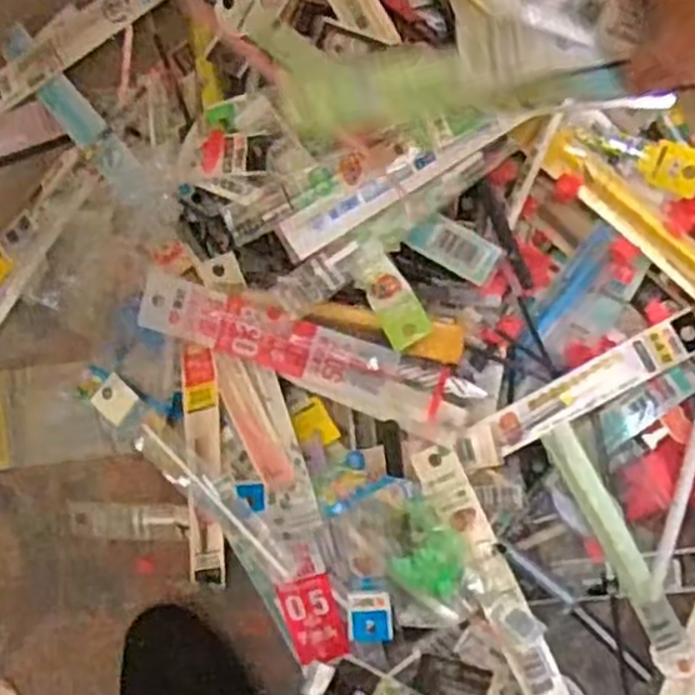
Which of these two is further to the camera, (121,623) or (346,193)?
(121,623)

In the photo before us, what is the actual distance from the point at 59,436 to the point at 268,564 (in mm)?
170

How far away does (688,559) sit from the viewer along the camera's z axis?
526mm

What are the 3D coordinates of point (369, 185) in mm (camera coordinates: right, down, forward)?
(12, -93, 490)

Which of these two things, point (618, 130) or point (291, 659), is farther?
point (291, 659)

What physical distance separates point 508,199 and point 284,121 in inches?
5.60

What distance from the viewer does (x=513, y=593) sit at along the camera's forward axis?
0.518 meters

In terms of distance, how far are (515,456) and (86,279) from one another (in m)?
0.296

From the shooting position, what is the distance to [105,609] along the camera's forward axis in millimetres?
571

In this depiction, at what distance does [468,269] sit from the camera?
505mm

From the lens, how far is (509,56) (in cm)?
34.9

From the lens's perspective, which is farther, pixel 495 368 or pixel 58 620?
pixel 58 620

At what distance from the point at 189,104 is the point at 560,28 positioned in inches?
11.04

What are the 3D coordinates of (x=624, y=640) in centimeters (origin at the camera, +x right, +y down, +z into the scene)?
(17.0, 18.0, 53.3)

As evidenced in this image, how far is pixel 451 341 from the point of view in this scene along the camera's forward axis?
1.654 feet

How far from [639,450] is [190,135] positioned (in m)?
0.339

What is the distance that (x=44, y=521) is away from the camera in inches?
22.87

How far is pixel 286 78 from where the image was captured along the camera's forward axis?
0.511 meters

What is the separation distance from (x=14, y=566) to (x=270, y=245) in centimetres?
29.1

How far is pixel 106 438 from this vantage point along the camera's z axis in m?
0.569

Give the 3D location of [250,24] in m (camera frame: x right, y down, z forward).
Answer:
(-0.059, -0.195, 0.511)
